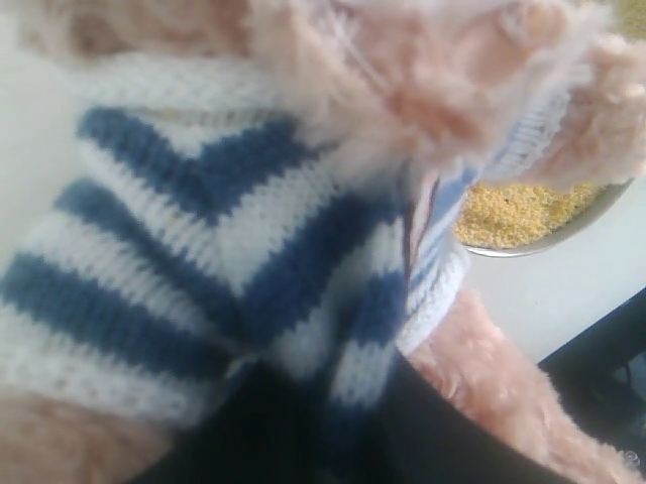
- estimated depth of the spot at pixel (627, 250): 343 mm
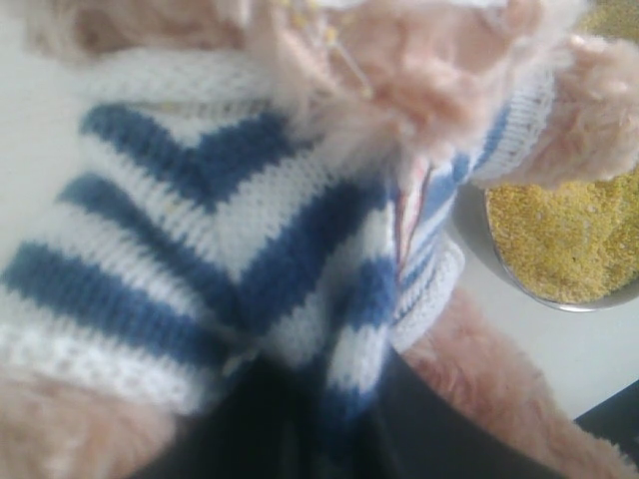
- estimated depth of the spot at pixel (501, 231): 226 mm
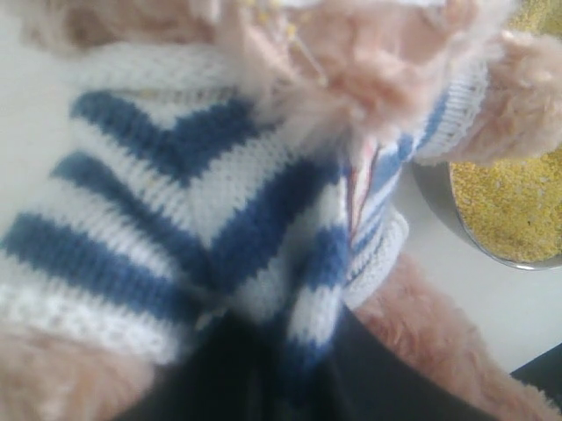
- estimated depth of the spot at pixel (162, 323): 87 mm
